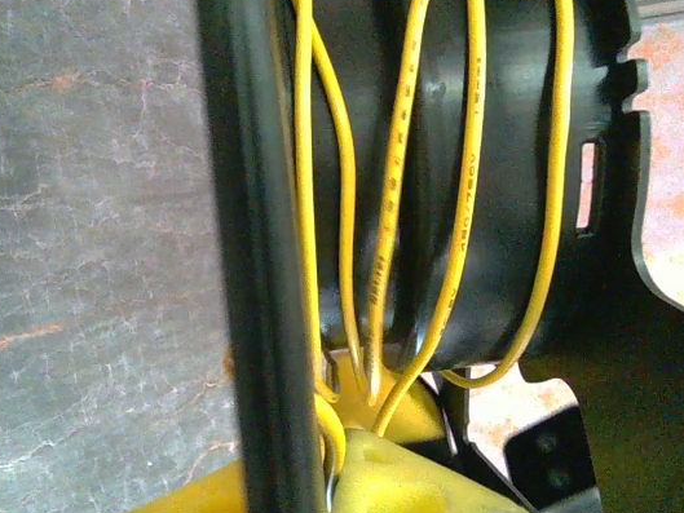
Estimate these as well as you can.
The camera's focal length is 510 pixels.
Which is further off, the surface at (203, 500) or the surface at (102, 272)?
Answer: the surface at (102, 272)
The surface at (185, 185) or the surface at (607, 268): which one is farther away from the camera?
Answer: the surface at (185, 185)
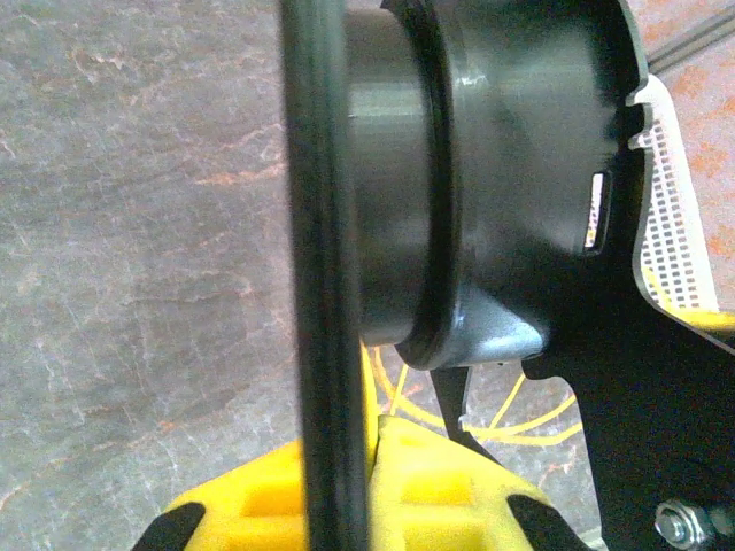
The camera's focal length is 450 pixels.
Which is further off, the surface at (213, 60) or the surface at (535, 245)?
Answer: the surface at (213, 60)
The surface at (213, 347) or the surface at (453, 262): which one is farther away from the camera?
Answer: the surface at (213, 347)
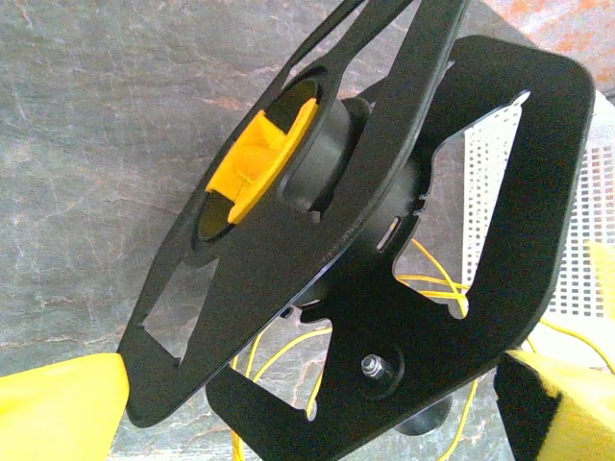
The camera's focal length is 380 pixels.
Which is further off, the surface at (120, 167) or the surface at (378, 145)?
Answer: the surface at (120, 167)
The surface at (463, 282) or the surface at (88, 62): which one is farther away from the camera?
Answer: the surface at (463, 282)
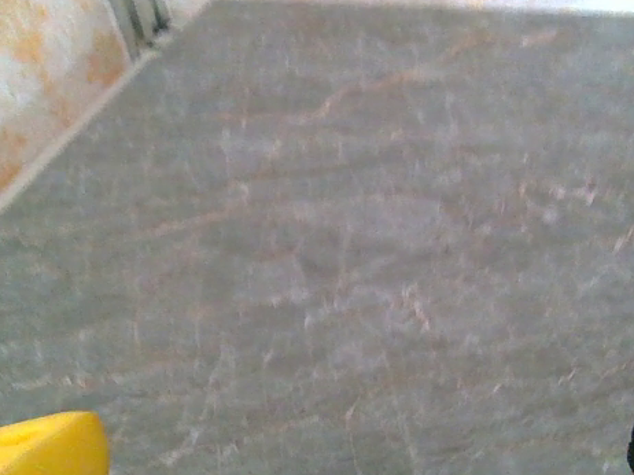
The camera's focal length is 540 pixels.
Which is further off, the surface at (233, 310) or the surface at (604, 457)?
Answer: the surface at (233, 310)
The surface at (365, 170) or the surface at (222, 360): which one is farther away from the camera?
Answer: the surface at (365, 170)
